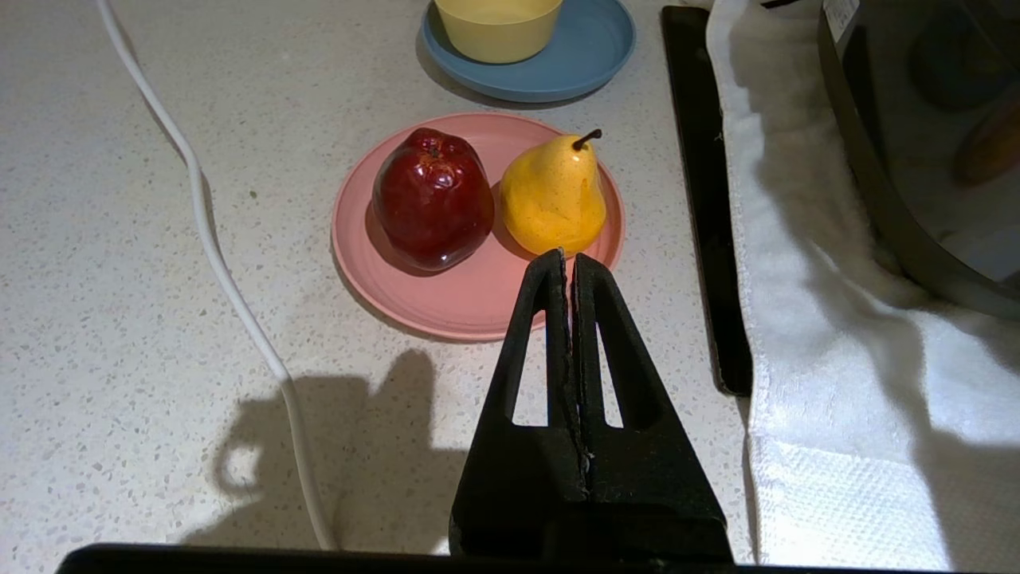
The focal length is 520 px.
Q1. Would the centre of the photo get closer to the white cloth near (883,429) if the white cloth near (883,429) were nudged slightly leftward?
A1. yes

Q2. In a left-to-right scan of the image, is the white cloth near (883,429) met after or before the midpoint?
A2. after

